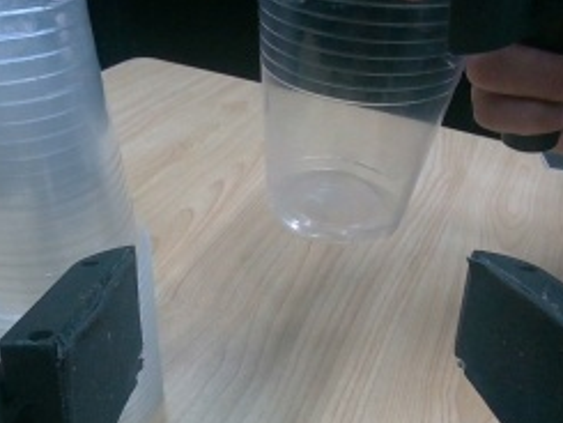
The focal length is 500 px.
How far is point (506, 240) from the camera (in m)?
0.369
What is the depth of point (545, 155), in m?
0.482
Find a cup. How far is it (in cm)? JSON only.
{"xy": [361, 72], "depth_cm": 13.3}
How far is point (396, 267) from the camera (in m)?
0.336
